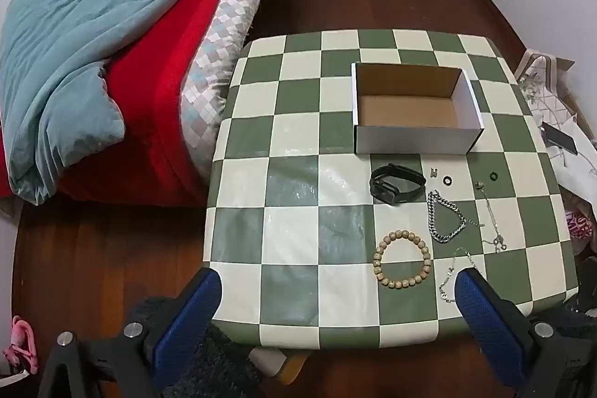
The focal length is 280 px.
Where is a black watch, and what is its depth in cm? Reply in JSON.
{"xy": [381, 191], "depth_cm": 38.3}
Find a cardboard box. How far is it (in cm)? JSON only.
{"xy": [412, 109], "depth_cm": 44.6}
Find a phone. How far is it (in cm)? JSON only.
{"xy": [551, 134], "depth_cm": 69.1}
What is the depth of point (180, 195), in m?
0.60
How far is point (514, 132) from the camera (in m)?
0.43
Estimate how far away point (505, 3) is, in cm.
110.3
